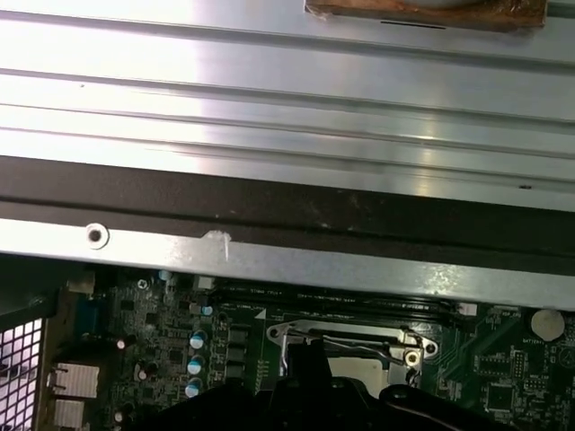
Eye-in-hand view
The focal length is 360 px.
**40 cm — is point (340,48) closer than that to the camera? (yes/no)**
yes

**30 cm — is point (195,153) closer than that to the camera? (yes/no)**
yes

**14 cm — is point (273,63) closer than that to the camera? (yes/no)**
no

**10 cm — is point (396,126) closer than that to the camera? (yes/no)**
no

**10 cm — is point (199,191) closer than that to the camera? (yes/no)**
yes

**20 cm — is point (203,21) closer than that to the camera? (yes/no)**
no

